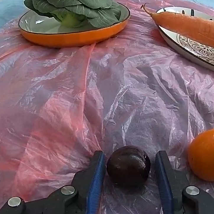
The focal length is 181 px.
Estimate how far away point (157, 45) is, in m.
0.221
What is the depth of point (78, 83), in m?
0.146
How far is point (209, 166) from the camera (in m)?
0.108
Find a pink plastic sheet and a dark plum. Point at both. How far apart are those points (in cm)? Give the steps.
Pink plastic sheet: pixel (57, 100), depth ≈ 12.8 cm
Dark plum: pixel (128, 166), depth ≈ 10.1 cm
Offset in the image plane ≈ 6.7 cm
Depth offset = 12.8 - 10.1 = 2.7 cm
Total distance = √(offset in the image plane² + depth offset²) = √(6.7² + 2.7²) = 7.2 cm
